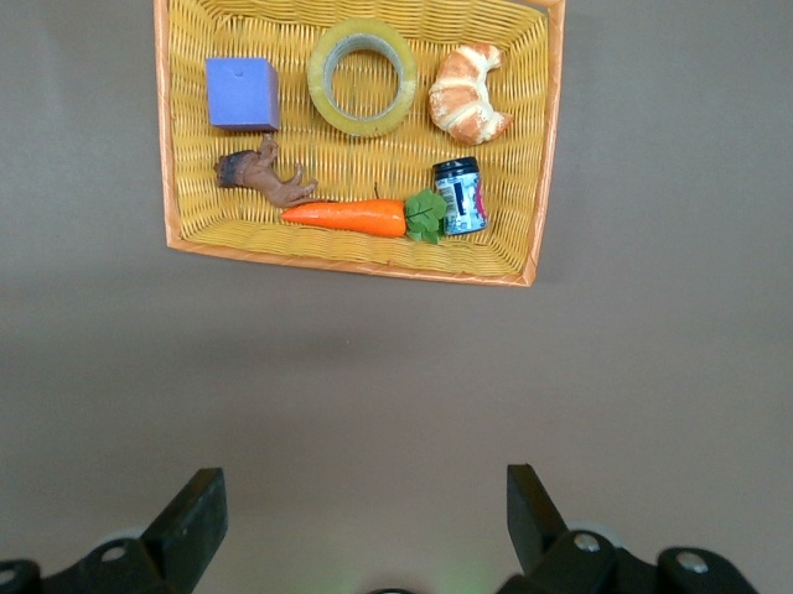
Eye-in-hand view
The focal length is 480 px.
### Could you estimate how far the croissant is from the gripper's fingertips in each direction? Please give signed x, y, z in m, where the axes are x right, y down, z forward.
(0.075, -0.255, 0.331)

